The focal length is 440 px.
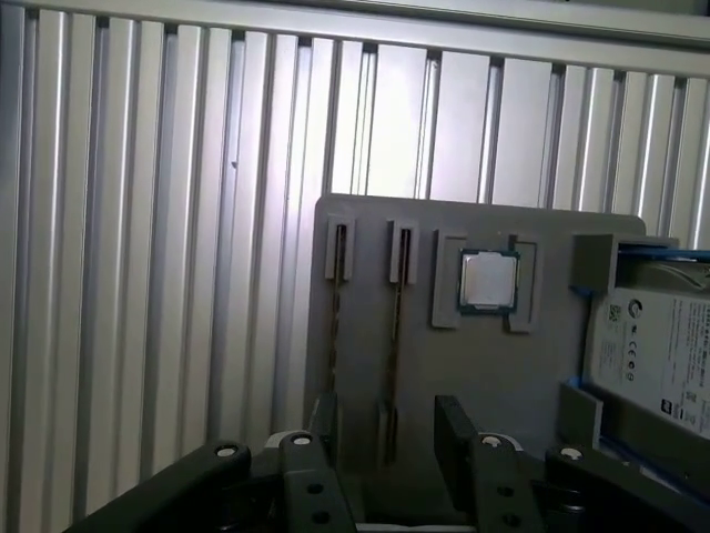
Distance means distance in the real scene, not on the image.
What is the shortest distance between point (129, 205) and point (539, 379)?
0.274 meters

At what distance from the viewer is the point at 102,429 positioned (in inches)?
10.65

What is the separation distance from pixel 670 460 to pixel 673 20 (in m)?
0.256

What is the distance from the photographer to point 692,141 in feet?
0.904

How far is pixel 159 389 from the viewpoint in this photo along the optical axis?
27.0 cm

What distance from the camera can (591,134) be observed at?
272 mm

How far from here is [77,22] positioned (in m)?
0.255

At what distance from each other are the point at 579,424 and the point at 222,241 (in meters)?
0.237

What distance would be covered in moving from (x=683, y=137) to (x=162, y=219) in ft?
1.083

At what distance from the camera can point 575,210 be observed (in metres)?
0.275

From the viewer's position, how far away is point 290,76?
0.861ft

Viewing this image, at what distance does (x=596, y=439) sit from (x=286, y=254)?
20.4cm

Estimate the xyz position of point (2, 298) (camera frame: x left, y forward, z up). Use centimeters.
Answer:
(21.4, 26.3, -1.6)

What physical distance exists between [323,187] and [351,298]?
6.9 centimetres

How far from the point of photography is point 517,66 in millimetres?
267

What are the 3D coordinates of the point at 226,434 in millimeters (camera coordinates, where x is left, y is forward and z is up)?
(81, 273, -102)

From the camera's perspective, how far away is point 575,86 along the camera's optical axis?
270 millimetres

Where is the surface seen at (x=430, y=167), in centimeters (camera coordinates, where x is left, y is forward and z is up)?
(-4.6, 26.9, 6.4)
